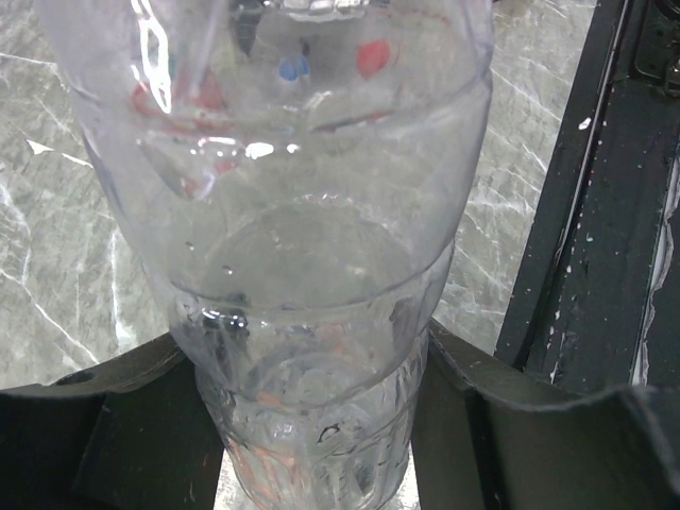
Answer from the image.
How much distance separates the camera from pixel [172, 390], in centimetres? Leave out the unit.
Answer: 8.7
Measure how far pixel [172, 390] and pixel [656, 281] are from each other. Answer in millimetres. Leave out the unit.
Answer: 358
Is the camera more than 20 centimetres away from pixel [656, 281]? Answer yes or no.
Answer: yes
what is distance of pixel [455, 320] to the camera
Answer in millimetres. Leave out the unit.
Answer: 312
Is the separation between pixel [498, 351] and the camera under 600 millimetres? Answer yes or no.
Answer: yes
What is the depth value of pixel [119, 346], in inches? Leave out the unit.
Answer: 12.1
